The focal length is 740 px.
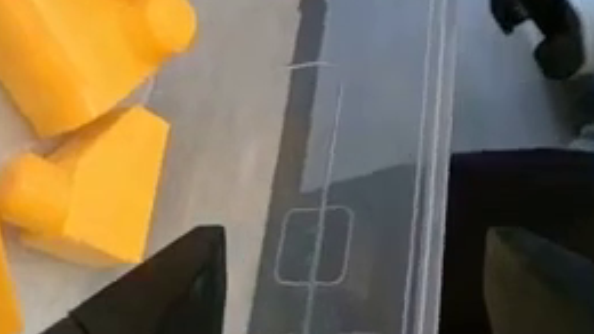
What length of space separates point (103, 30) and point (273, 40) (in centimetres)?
17.7

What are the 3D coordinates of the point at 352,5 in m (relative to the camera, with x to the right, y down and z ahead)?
(0.038, -0.111, 0.508)

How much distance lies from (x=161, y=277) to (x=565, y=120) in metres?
3.366

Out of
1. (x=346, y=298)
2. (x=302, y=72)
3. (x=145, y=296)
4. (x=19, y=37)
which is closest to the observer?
(x=145, y=296)

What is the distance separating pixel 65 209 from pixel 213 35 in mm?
162

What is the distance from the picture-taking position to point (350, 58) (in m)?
0.502

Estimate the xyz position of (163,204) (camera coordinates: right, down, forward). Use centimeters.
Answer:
(-6.5, 1.8, 35.7)

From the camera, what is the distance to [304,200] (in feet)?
1.456

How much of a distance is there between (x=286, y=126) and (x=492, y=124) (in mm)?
2267

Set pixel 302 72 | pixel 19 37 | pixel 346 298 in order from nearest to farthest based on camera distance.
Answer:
1. pixel 19 37
2. pixel 346 298
3. pixel 302 72

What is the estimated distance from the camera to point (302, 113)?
1.516ft

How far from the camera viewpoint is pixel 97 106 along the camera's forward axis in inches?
11.26

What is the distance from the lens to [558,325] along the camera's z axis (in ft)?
0.272

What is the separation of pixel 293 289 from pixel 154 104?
0.424 feet

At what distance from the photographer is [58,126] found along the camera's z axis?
0.955 feet

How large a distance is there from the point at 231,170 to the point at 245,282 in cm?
6.0

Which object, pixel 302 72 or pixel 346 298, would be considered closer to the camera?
pixel 346 298

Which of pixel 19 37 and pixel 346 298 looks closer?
pixel 19 37

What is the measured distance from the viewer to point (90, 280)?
0.316 metres

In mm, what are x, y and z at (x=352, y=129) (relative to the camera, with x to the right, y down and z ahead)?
(35, -24, 467)

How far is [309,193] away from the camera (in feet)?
1.465

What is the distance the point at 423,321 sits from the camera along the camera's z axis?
0.253 m
